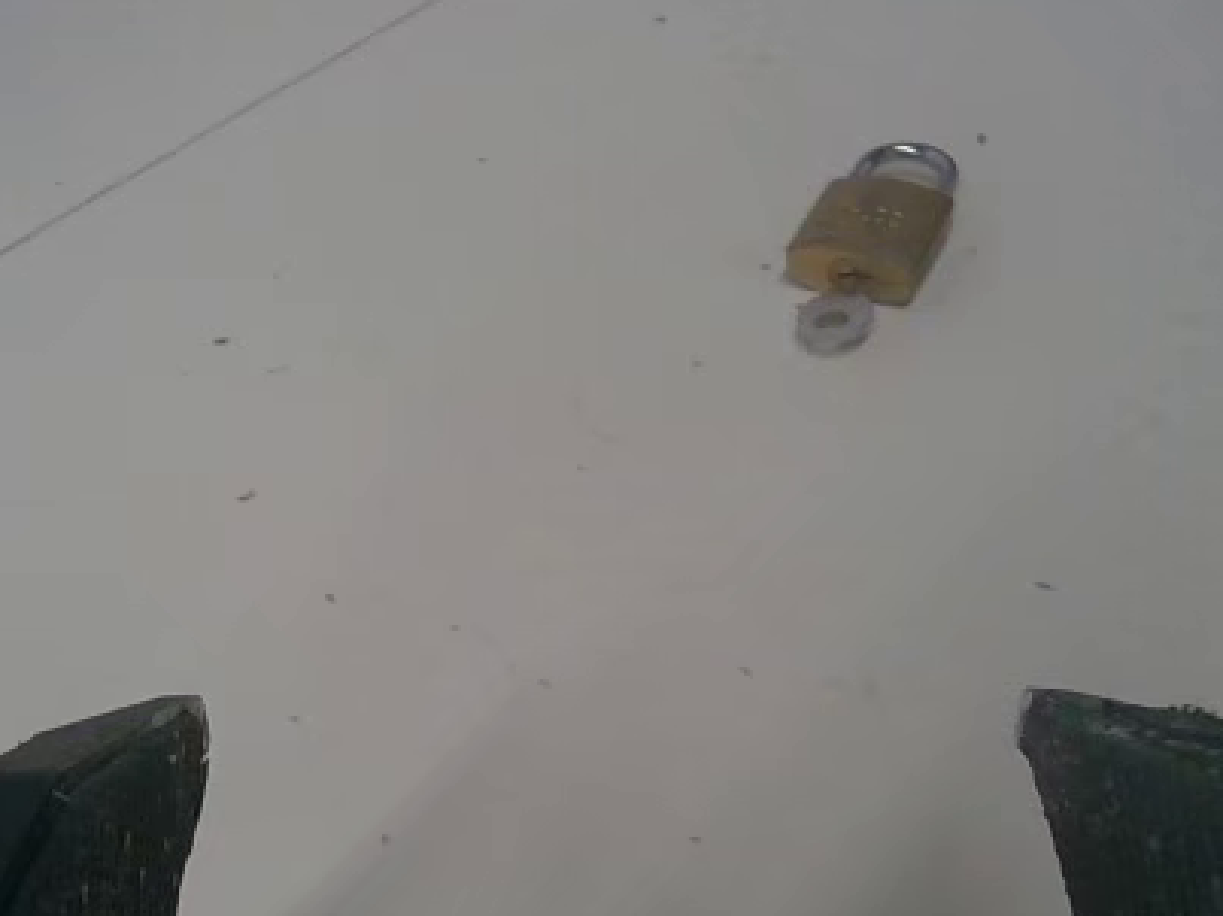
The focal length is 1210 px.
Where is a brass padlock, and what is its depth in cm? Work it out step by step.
Position in the image: (869, 238)
Edges: (825, 194), (939, 251)
Size in the image = sqrt((939 - 825)^2 + (251 - 194)^2) = 127 px
Physical size: about 2.3 cm
Depth = focal length * physical size / size in the image = 1210 * 2.3 / 127 = 21.9 cm
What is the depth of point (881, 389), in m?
0.200
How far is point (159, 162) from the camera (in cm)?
28.6
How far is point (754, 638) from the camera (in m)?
0.172
